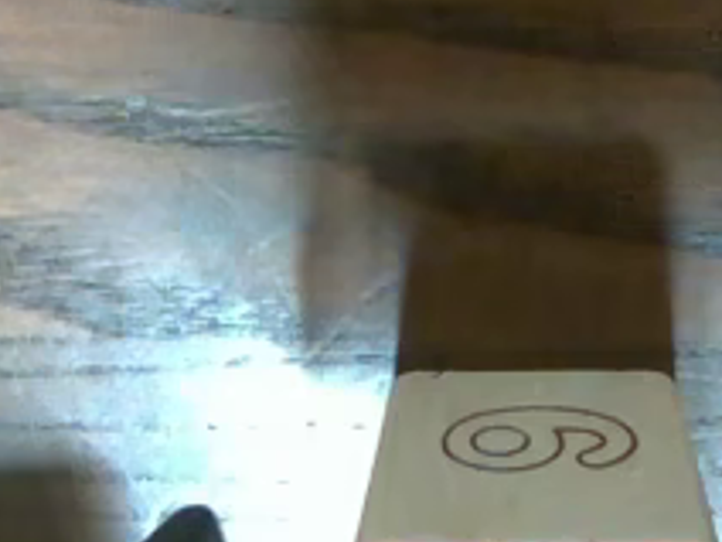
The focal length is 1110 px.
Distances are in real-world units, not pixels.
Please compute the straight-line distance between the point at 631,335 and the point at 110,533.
Around 6.3 cm
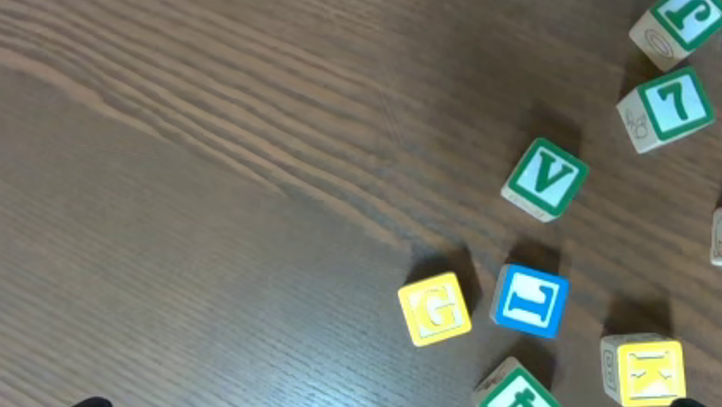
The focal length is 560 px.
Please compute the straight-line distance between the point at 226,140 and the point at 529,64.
Around 17.6 cm
